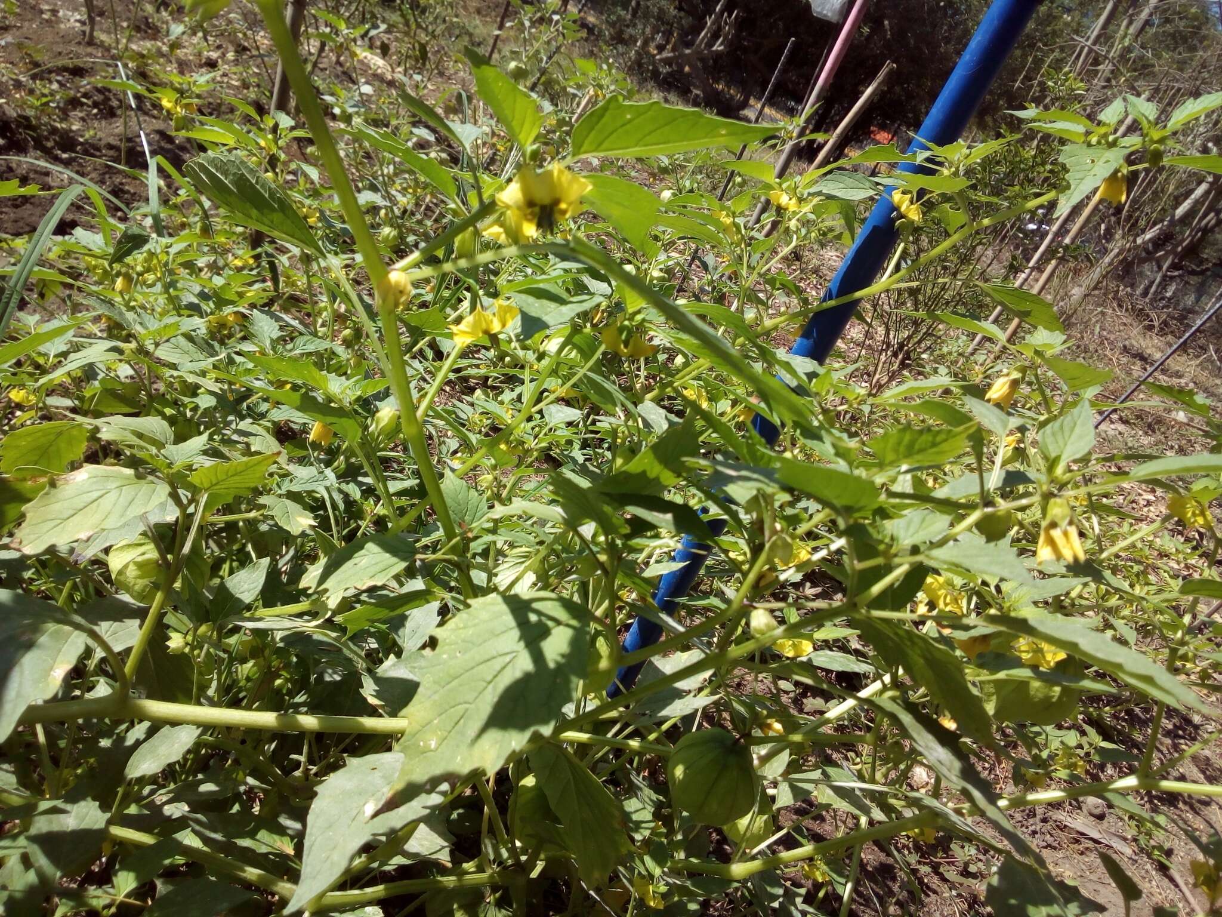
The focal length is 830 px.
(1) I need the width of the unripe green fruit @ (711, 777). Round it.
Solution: About 3cm
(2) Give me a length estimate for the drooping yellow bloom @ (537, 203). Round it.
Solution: About 3cm
